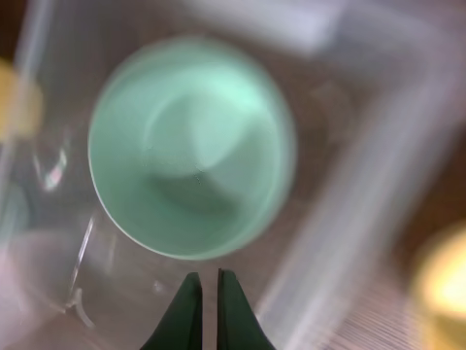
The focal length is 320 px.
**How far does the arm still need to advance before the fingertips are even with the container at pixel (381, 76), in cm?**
13.6

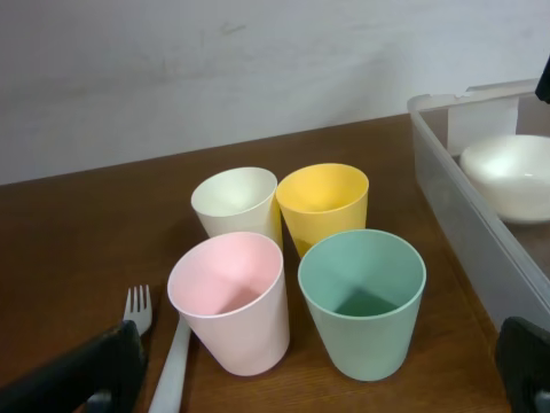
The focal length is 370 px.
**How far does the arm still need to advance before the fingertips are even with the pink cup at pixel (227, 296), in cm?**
15.7

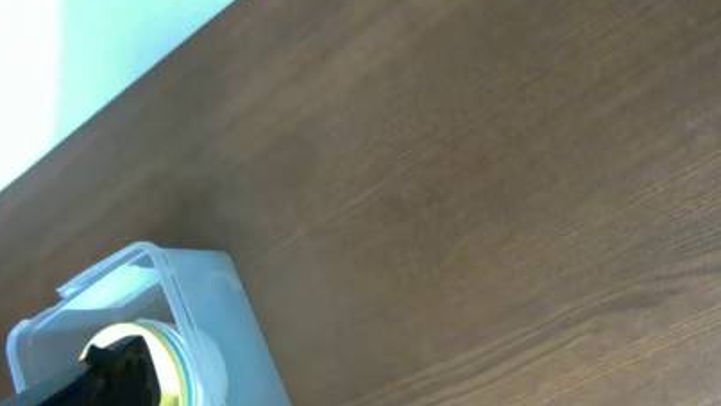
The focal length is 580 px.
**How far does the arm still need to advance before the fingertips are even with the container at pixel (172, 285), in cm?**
29.0

